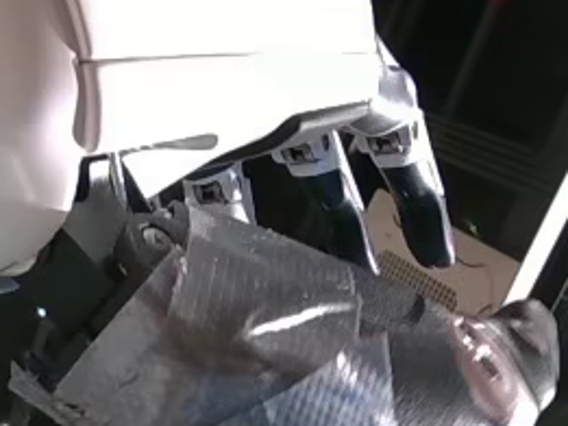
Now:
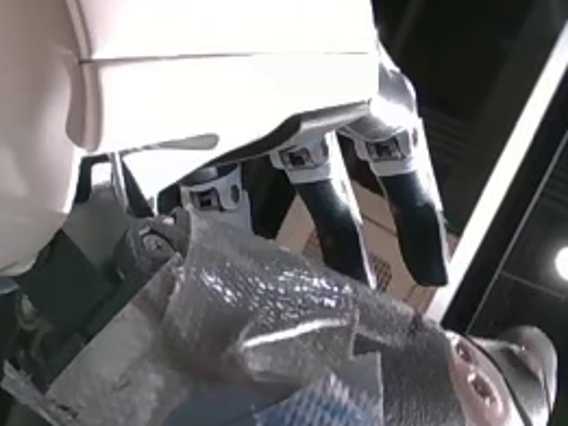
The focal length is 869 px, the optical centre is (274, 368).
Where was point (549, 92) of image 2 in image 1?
out of view
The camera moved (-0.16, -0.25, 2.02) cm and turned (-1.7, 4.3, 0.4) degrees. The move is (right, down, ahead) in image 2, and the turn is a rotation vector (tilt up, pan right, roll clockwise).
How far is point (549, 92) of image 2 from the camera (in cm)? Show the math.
Match in image 1: out of view, so can't triangulate
Depth ≈ 65.4 cm
